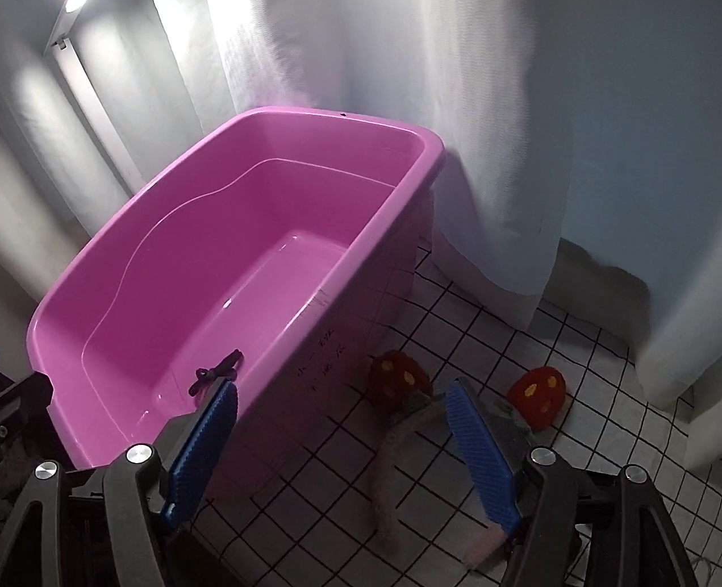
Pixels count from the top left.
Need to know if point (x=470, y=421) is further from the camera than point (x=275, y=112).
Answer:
Nope.
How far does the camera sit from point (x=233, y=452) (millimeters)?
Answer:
186
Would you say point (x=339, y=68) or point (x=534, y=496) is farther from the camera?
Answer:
point (x=339, y=68)
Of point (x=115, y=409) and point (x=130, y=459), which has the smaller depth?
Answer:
point (x=130, y=459)
